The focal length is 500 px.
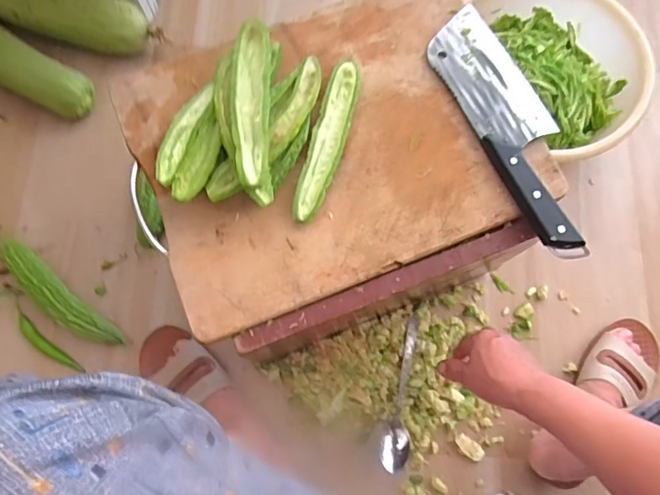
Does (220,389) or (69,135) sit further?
(69,135)

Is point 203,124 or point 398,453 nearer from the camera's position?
point 203,124

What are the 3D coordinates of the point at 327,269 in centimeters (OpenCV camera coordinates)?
(-0.3, 2.1, 48.2)

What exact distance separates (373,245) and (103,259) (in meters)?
0.43

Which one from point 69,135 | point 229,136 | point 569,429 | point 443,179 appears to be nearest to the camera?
point 569,429

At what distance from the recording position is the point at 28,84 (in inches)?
27.93

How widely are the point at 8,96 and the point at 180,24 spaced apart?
0.935ft

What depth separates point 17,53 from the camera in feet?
2.32

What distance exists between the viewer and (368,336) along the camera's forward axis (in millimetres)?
678

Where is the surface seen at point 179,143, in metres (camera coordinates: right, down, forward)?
(-0.142, -0.098, 0.474)

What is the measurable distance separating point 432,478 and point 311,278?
352mm

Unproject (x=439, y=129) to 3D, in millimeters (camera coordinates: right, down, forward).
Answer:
(113, -121, 518)

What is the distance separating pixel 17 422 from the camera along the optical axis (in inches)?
10.06

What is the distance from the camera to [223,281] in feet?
1.57

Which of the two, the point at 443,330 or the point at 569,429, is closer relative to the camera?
the point at 569,429

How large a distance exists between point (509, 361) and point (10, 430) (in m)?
0.39

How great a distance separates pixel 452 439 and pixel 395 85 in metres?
0.45

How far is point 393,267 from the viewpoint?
19.12 inches

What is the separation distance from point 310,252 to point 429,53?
250mm

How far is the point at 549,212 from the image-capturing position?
0.48m

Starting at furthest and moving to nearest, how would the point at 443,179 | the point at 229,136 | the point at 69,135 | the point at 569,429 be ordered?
the point at 69,135
the point at 443,179
the point at 229,136
the point at 569,429

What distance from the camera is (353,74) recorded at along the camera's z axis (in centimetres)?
51.8

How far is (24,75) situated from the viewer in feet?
2.31
